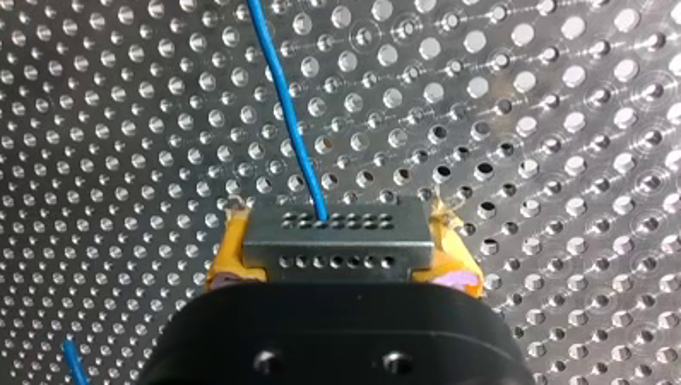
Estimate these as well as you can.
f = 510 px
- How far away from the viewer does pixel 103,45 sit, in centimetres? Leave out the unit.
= 28.9
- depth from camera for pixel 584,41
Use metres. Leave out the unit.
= 0.216
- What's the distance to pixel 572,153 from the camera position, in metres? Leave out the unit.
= 0.233
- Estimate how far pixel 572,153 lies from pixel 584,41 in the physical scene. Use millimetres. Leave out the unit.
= 48
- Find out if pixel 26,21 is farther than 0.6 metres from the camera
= no
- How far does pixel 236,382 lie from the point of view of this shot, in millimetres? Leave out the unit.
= 70
